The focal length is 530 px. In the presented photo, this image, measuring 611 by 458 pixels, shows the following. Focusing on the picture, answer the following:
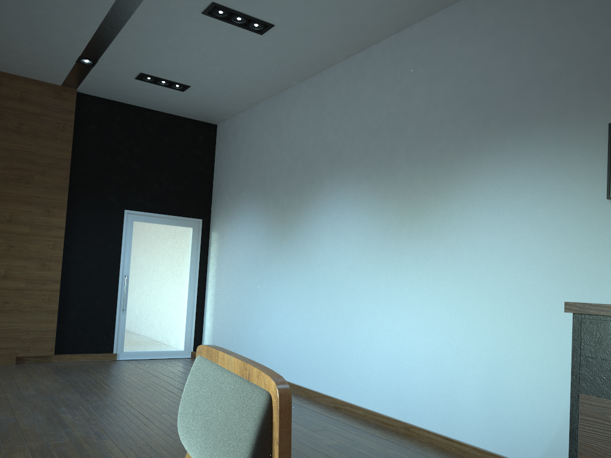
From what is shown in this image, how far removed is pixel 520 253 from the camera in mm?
3806

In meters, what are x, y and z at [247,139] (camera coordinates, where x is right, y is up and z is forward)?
(-0.83, 1.64, 7.57)

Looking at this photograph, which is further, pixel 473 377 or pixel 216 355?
pixel 473 377

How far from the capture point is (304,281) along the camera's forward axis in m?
6.08

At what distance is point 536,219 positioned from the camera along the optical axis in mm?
3726

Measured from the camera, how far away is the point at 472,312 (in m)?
4.11

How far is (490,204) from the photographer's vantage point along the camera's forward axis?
406 centimetres

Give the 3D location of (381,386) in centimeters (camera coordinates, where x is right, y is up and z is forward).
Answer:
(70, -123, 488)

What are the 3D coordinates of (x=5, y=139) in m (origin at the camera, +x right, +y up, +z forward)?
(-3.83, 1.45, 6.73)

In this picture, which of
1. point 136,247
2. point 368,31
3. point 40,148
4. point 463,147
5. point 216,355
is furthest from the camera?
point 136,247

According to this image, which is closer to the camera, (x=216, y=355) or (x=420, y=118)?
(x=216, y=355)

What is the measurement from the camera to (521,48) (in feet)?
12.9

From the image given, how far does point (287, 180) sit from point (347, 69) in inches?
60.5

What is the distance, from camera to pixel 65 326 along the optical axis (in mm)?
7188

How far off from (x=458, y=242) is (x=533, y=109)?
1.13m

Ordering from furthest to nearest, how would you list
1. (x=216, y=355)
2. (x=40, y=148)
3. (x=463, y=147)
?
1. (x=40, y=148)
2. (x=463, y=147)
3. (x=216, y=355)

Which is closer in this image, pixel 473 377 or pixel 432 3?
pixel 473 377

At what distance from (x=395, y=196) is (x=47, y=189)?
4.74 meters

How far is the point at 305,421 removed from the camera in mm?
4789

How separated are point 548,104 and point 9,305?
21.3ft

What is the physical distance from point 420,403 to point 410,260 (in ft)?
4.03

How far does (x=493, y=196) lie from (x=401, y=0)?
1900 mm

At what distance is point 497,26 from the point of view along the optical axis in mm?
4137
